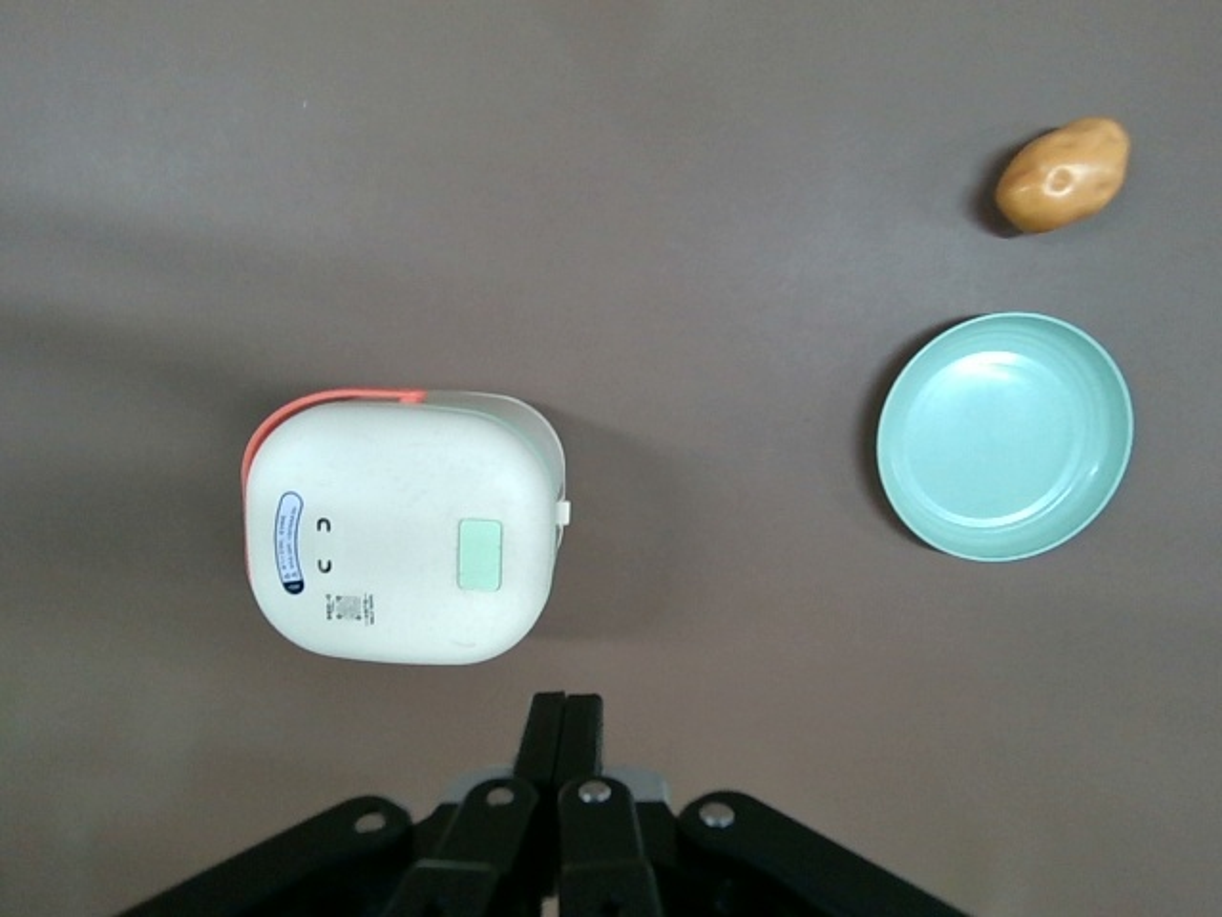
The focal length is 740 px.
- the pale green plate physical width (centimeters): 20
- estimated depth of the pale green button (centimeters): 44
